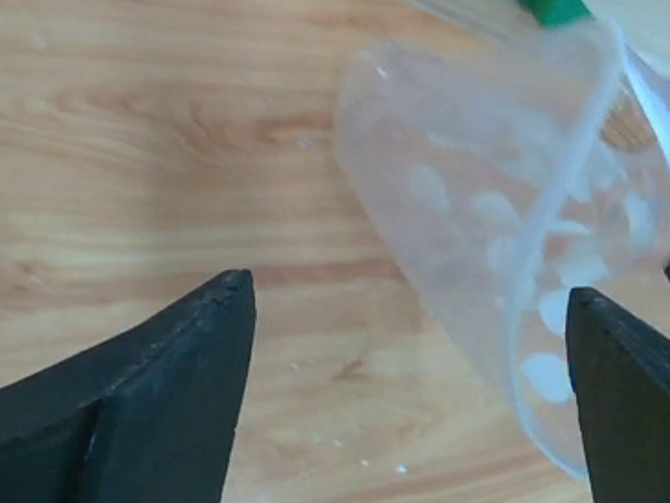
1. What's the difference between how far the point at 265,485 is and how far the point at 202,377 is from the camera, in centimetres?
31.1
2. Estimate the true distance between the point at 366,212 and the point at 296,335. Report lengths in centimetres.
9.4
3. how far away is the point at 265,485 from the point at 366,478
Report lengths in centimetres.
6.4
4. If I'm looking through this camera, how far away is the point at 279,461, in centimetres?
43.6
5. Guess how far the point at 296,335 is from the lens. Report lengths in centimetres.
45.1
